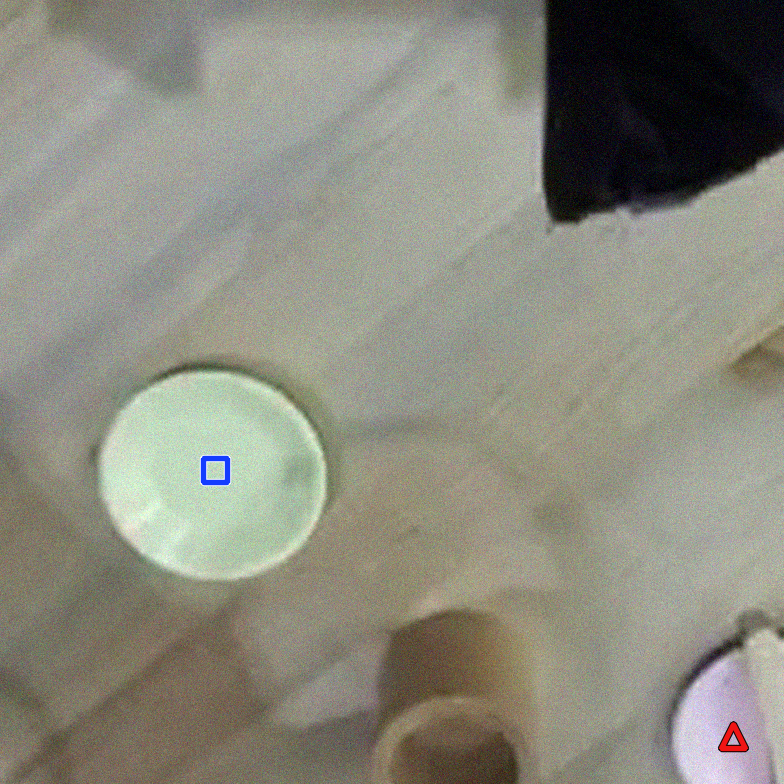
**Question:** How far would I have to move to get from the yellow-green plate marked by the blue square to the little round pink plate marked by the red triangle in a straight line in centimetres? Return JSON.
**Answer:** {"answer_cm": 22.1}

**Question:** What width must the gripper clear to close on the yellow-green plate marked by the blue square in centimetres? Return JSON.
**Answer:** {"answer_cm": 8.2}

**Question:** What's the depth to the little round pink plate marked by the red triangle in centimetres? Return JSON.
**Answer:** {"answer_cm": 48.8}

